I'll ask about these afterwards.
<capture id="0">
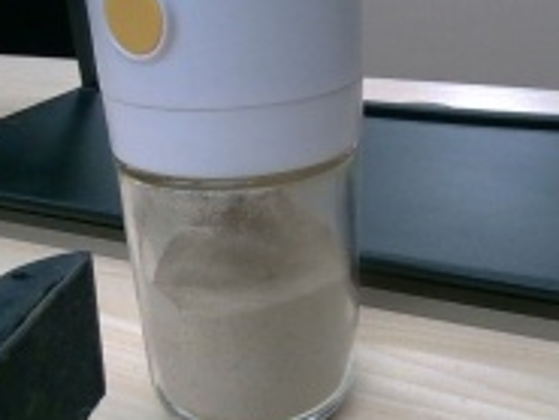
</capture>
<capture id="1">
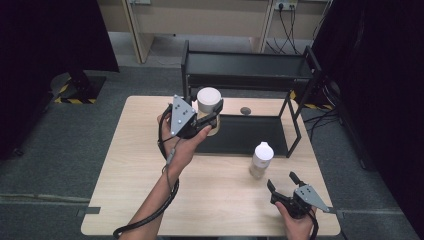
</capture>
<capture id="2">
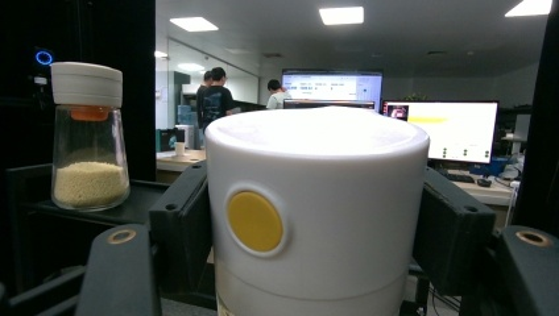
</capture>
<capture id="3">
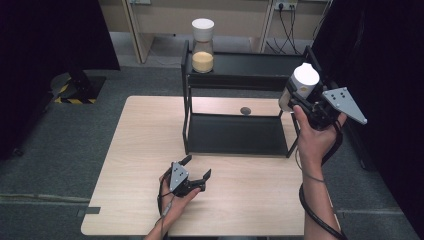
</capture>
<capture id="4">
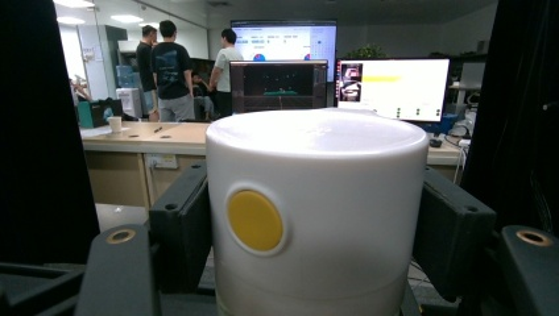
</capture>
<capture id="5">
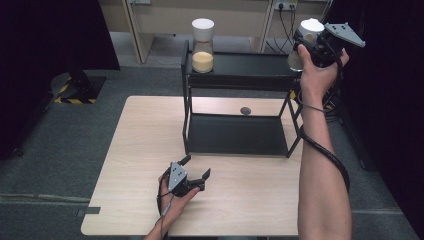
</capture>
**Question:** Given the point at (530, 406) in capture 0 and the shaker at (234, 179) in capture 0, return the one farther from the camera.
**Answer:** The point at (530, 406) in capture 0

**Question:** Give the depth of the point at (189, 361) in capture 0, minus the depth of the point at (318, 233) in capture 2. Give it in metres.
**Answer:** 0.106 m

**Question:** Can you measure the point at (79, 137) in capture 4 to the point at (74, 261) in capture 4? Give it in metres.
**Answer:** About 0.542 m

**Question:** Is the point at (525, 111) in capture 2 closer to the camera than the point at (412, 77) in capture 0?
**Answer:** No

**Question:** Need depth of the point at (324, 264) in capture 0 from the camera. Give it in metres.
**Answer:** About 0.155 m

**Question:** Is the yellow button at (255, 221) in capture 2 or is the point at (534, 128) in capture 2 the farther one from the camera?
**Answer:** The point at (534, 128) in capture 2

